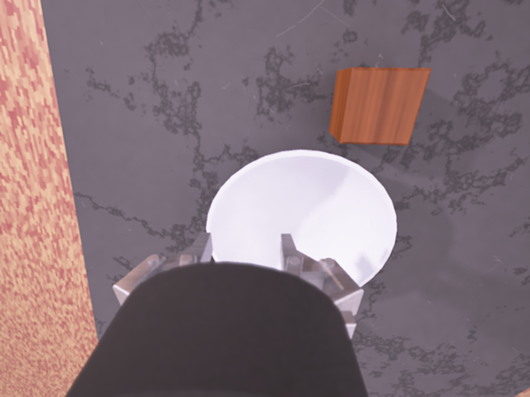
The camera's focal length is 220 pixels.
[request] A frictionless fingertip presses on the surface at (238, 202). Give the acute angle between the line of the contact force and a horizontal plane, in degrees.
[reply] about 47 deg
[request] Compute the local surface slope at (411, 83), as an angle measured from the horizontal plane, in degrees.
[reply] about 0 deg
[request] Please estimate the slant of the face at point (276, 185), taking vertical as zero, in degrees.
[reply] about 85 deg
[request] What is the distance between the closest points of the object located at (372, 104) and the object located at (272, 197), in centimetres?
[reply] about 0.8 centimetres
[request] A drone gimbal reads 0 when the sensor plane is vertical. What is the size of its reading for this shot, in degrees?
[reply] about 62 deg
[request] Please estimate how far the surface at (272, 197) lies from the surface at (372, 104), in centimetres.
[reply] about 10.6 centimetres
